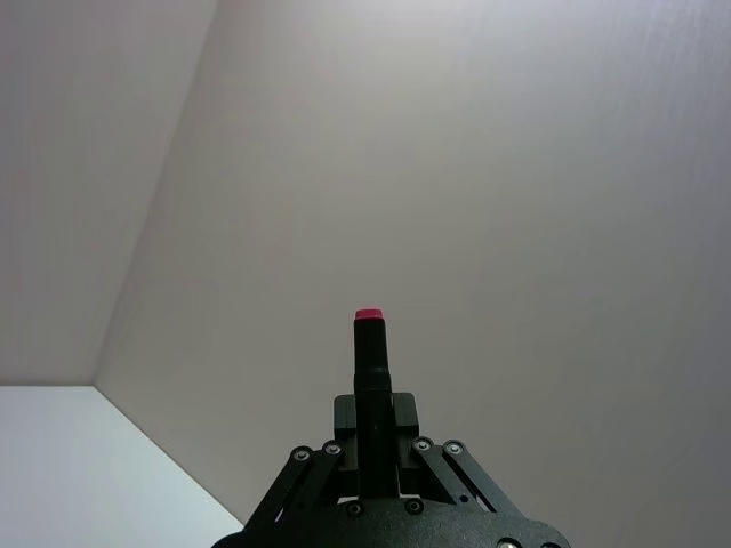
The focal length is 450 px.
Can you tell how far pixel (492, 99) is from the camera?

Roughly 463 mm.

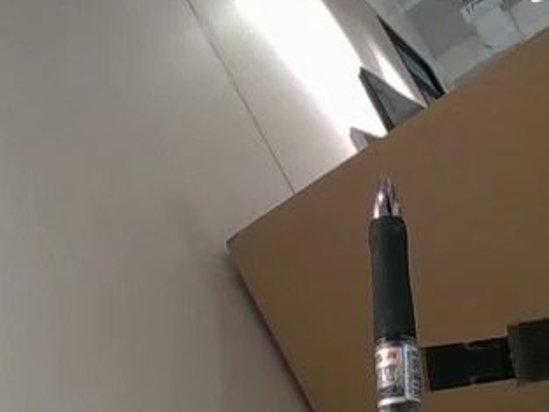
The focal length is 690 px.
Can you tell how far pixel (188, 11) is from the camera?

Roughly 1528 mm.

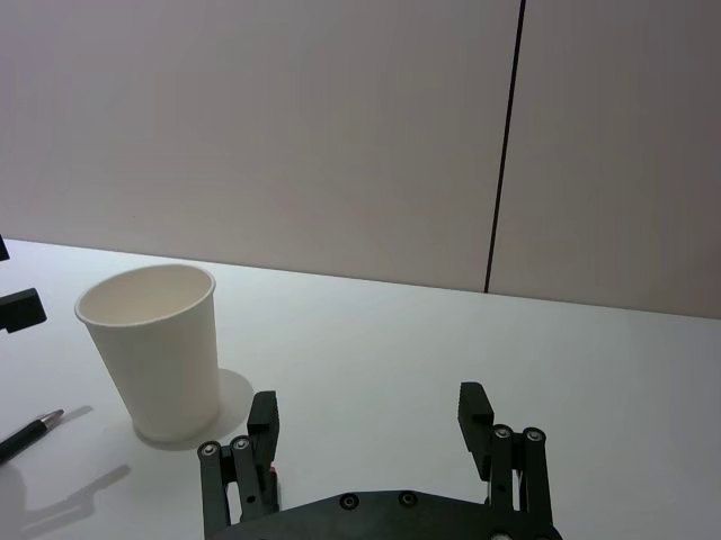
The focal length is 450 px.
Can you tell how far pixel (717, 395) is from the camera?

Roughly 370 mm.

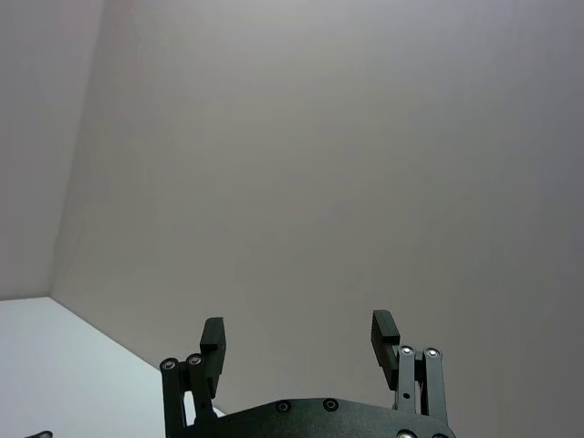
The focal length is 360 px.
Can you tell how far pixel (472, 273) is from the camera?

Roughly 354 mm.

